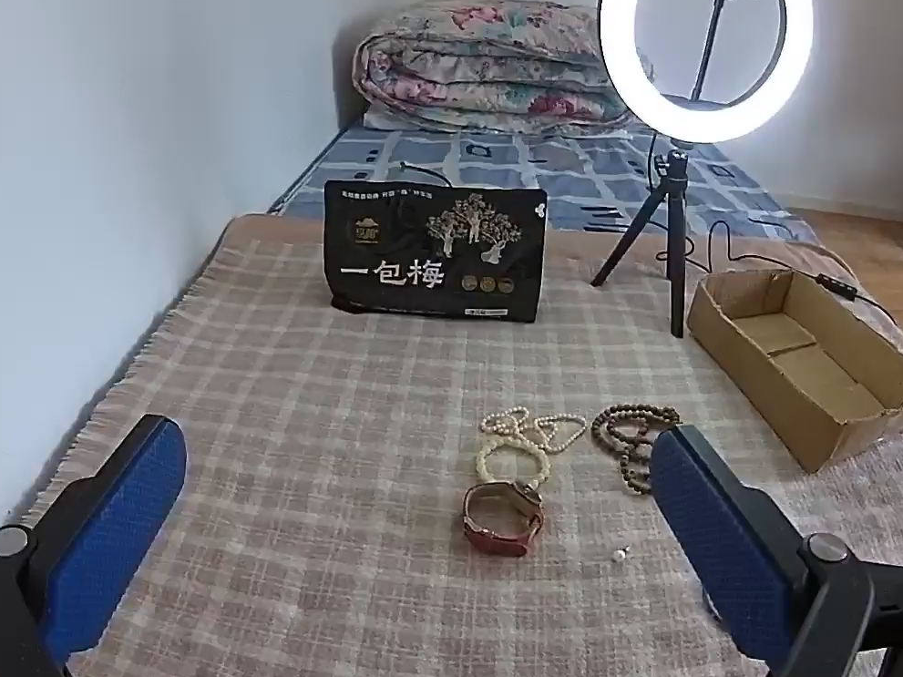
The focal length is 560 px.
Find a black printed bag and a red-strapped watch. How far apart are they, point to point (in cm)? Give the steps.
Black printed bag: at (402, 246), depth ≈ 60.1 cm
Red-strapped watch: at (518, 497), depth ≈ 38.3 cm
Gap in the image plane ≈ 21.0 cm
Depth gap = 60.1 - 38.3 = 21.8 cm
Straight-line distance = sqrt(gap in the image plane^2 + depth gap^2) = sqrt(21.0^2 + 21.8^2) = 30.3 cm
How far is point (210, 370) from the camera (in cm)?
52.9
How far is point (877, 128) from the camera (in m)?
1.592
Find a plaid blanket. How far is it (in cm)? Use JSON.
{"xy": [311, 600], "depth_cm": 32.2}
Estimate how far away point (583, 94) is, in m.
1.312
